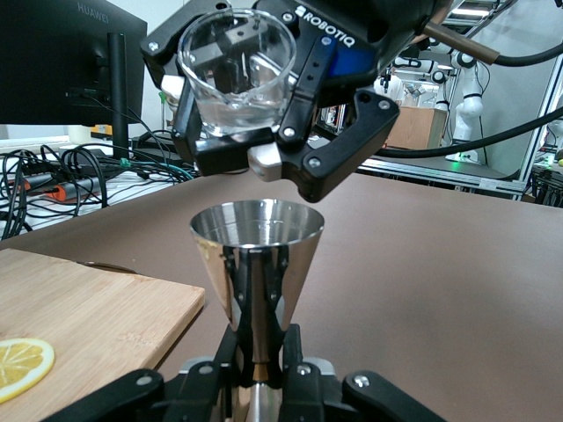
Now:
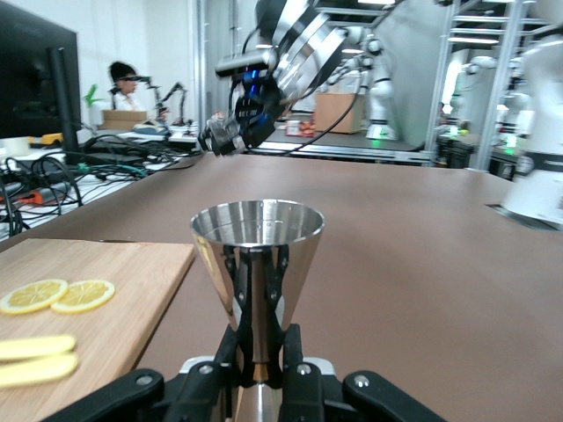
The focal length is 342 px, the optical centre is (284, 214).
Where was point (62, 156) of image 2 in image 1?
[110, 148]
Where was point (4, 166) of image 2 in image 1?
[40, 155]
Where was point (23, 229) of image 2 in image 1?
[21, 232]
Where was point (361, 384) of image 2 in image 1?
on the gripper
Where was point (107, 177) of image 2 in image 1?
[150, 175]
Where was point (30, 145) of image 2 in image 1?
[91, 134]
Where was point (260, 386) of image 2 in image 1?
moved
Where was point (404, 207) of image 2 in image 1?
[502, 258]
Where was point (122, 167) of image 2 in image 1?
[167, 166]
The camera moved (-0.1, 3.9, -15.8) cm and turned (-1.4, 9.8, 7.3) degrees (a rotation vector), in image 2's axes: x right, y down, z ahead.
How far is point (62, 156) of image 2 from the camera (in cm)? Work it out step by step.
In image 1: (110, 148)
Lens distortion: small
Corrected for the turn = (110, 148) rotated by (1.4, -9.8, -7.3) degrees = (19, 161)
Parallax in x = 19 - 62 = -43 px
Pixels from centre = 19 - 284 = -265 px
Depth = (focal length × move right - pixels from centre × move ahead) / parallax = (342 × (-0.1) - (-265) × (-15.8)) / (-43) = (-34.2 - 4187) / (-43) = -4221.2 / (-43) = 98.2 cm
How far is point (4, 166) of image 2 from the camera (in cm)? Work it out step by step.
In image 1: (40, 155)
Lens distortion: small
Corrected for the turn = (40, 155) rotated by (1.4, -9.8, -7.3) degrees = (-70, 177)
Parallax in x = -70 - 4 = -74 px
Pixels from centre = -70 - 284 = -354 px
Depth = (focal length × move right - pixels from centre × move ahead) / parallax = (342 × (-0.1) - (-354) × (-15.8)) / (-74) = (-34.2 - 5593.2) / (-74) = -5627.4 / (-74) = 76.0 cm
